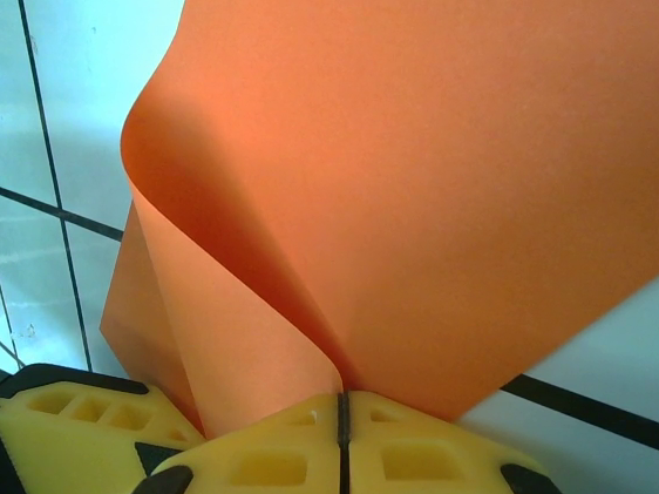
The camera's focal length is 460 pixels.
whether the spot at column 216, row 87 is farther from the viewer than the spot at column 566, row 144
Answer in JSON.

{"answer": true}

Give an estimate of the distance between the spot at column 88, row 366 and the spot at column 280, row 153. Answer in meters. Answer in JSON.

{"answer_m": 0.150}

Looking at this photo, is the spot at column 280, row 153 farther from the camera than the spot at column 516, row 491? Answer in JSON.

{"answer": true}

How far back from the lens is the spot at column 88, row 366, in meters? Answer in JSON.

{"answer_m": 0.190}

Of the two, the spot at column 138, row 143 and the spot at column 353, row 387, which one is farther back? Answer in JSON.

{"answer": "spot at column 138, row 143"}

